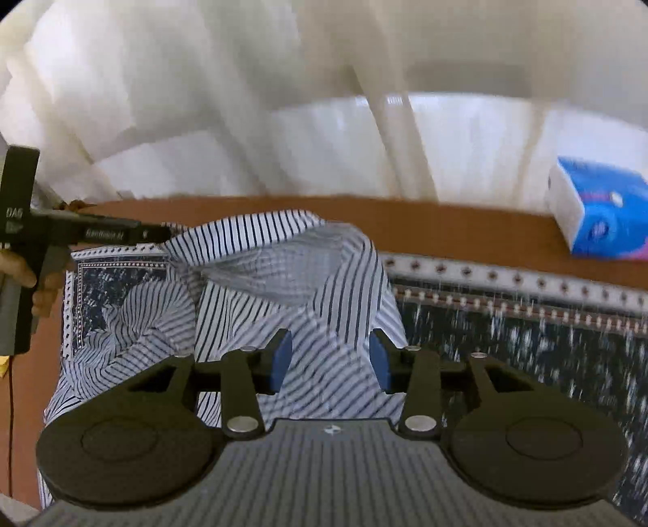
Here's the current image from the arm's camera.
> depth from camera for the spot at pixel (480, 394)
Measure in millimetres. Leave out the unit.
63
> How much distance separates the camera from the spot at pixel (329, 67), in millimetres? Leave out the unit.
253
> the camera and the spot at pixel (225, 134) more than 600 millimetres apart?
no
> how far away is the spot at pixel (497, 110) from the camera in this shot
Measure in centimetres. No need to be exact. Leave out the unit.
23
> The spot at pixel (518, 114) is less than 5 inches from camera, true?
no
